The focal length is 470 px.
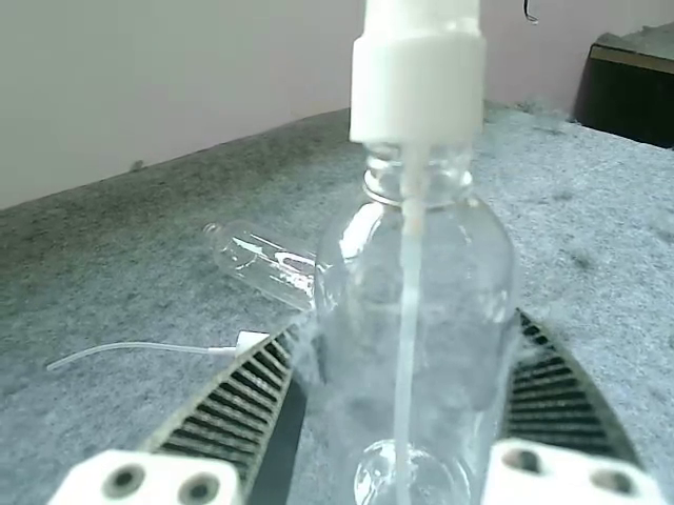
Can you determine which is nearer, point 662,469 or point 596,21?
point 662,469

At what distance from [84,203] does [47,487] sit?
266 mm

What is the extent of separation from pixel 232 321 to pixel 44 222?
0.205 m

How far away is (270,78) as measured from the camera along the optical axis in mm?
536

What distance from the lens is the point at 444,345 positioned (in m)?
0.107

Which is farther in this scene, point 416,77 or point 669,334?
point 669,334

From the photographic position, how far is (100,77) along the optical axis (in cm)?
41.9

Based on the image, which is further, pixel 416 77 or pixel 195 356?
pixel 195 356

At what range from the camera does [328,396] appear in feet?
0.391

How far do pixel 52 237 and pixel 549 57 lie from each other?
0.918 meters

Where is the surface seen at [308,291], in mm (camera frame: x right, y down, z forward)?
(-19, 28, 326)

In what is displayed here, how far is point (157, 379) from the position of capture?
263mm

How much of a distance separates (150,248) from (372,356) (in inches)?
11.72

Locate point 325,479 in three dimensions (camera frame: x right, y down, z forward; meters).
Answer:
(-0.004, 0.096, 0.201)

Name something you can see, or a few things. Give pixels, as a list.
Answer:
- glass bottle [417,296]

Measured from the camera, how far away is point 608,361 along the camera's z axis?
0.915ft

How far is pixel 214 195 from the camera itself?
1.421 feet

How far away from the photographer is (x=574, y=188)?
0.458 m
